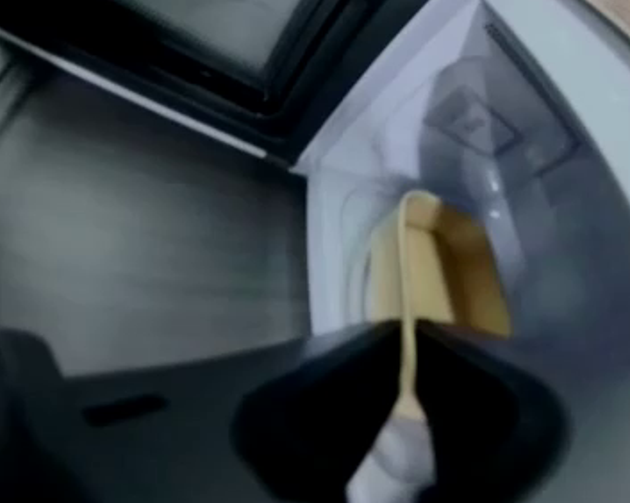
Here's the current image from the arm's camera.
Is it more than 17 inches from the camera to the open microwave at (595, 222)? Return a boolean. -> False
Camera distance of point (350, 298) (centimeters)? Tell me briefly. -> The distance from the camera to point (350, 298) is 19.7 centimeters.
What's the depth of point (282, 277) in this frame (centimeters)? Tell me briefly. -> The camera is separated from point (282, 277) by 23.1 centimeters.
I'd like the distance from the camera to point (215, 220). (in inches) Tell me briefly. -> Looking through the camera, point (215, 220) is about 8.6 inches away.
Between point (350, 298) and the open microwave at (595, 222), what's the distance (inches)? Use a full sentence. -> Going straight from point (350, 298) to the open microwave at (595, 222) covers 10.9 inches.
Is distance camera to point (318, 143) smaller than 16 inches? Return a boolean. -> True
